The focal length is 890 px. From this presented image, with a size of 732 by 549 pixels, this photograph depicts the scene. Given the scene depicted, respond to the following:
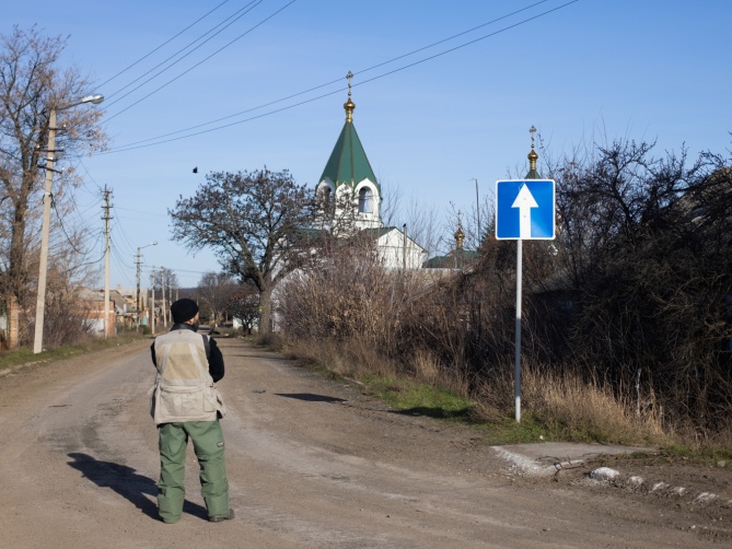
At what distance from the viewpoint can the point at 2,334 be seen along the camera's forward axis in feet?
121

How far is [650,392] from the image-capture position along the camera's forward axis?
12.2 meters

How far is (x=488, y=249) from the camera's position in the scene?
61.3 ft

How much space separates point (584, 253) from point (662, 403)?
3.43 m

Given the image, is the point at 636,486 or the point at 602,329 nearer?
the point at 636,486

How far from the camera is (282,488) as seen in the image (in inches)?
314

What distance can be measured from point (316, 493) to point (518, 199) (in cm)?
498

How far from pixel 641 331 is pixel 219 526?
333 inches

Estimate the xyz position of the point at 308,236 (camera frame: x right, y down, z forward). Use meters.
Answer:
(-2.30, -1.50, 35.41)

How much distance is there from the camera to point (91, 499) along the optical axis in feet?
24.6

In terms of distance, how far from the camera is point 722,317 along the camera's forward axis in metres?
12.3

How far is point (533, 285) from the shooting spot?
16776mm

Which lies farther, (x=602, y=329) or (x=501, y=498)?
(x=602, y=329)

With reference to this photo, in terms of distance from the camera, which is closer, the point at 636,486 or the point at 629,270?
the point at 636,486

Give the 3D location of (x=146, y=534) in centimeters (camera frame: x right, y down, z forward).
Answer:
(-156, 184, 633)

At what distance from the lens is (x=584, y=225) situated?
597 inches

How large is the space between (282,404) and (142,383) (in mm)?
5592

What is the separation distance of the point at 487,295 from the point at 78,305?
3660 centimetres

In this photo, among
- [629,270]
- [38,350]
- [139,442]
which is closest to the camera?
[139,442]

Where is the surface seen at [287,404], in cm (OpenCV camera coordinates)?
(-133, 220, 1513)

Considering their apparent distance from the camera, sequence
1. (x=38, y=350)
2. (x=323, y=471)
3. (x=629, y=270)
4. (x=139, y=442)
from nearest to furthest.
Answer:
(x=323, y=471) → (x=139, y=442) → (x=629, y=270) → (x=38, y=350)

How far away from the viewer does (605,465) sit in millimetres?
8283

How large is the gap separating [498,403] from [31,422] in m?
6.59
